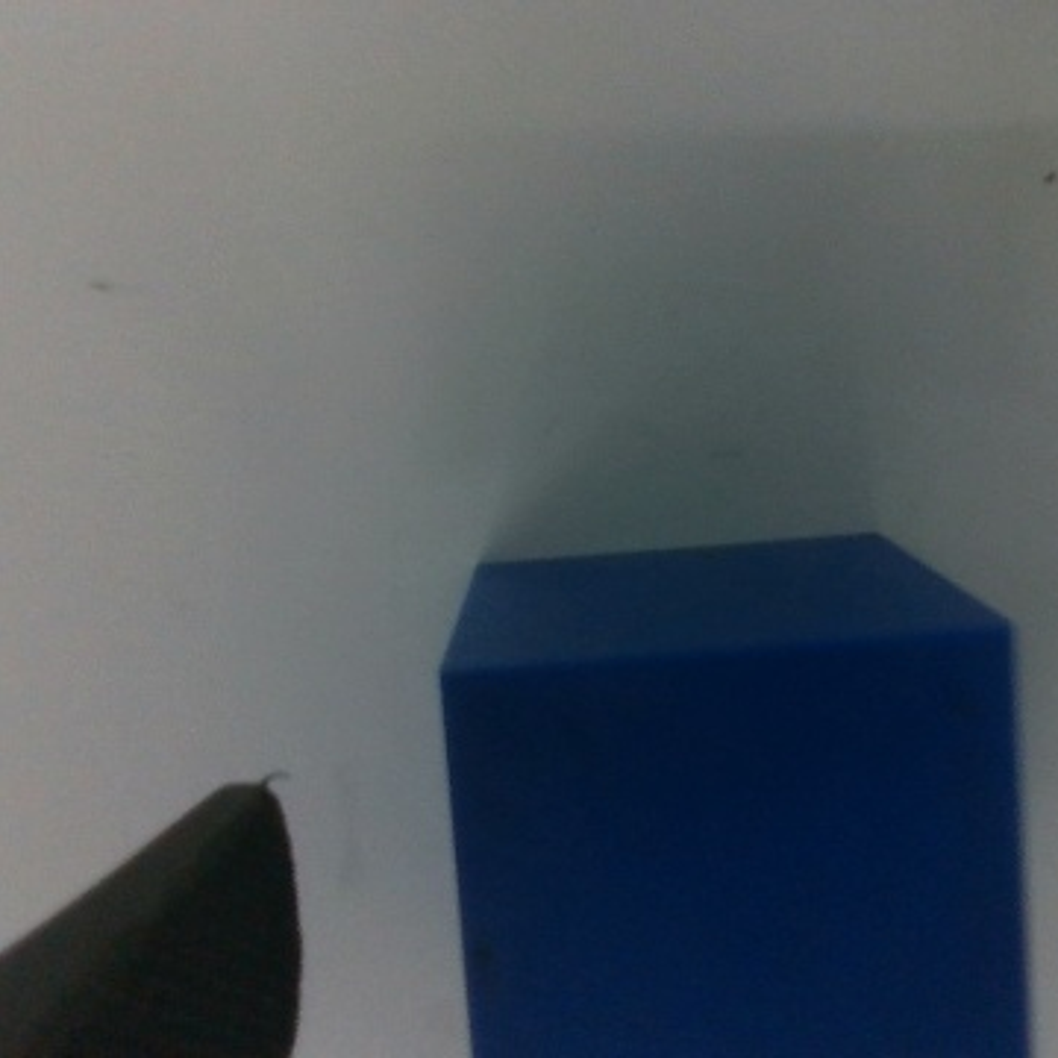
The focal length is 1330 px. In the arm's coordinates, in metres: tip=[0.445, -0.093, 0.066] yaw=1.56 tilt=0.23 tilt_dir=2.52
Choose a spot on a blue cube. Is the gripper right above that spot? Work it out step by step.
Blue cube: at (730, 794)
Going straight down, the gripper lands at: (690, 853)
Gap right in the image ≈ 0.004 m
Gap up in the image ≈ 0.006 m
Image right, in the arm's axes = (cos(yaw), sin(yaw)) = (cos(1.56), sin(1.56)) = (0.011, 1.000)
Image up, in the arm's axes = (-sin(yaw), cos(yaw)) = (-1.000, 0.011)
Move = gap right × image right + gap up × image up = 0.004 × (0.011, 1.000) + 0.006 × (-1.000, 0.011) = (-0.006, 0.004) m
Goal = tip + move = (0.445, -0.093) + (-0.006, 0.004) = (0.439, -0.089) m
Distance to move = √((-0.006)² + 0.004²) = 0.007 m
Lined up (within 0.02 m)? 0.007 < 0.02, so yes
